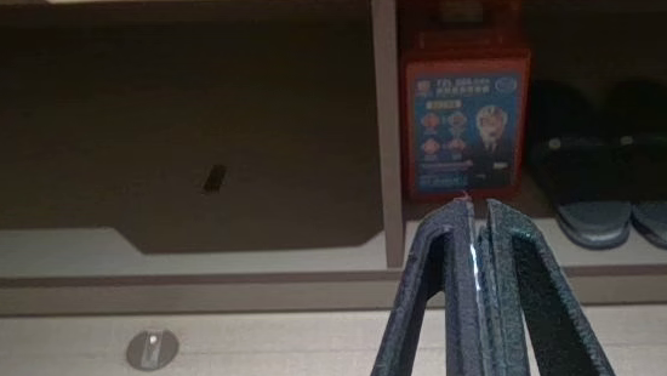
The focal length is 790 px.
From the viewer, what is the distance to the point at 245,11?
1207 mm

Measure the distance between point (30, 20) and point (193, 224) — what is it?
50.6cm

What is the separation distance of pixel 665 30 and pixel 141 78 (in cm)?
75.0

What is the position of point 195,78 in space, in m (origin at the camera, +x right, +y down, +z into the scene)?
(-0.186, -0.149, 1.135)

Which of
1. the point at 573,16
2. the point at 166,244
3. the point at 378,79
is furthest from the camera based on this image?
the point at 573,16

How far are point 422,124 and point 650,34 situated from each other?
47.0 cm

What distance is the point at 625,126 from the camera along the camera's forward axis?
0.957 meters

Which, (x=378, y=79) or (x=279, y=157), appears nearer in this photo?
(x=378, y=79)

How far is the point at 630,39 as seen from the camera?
1127 millimetres

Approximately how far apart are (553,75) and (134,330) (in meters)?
0.640

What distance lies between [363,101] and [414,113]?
22.3 cm

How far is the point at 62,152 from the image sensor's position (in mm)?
1054

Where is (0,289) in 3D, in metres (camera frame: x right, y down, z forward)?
(-0.372, 0.116, 0.921)

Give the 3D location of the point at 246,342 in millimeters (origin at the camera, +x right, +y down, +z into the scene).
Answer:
(-97, 177, 903)

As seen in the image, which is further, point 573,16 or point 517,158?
point 573,16

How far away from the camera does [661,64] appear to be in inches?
42.60

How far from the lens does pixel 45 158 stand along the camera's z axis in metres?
1.046

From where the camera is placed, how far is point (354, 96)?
3.542 ft

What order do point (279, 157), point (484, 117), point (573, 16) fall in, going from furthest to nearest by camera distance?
point (573, 16)
point (279, 157)
point (484, 117)

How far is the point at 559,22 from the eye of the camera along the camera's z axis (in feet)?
3.821

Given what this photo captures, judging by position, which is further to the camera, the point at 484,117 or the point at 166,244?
the point at 166,244

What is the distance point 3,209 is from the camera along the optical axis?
99.0cm

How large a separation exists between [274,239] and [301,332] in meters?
0.111
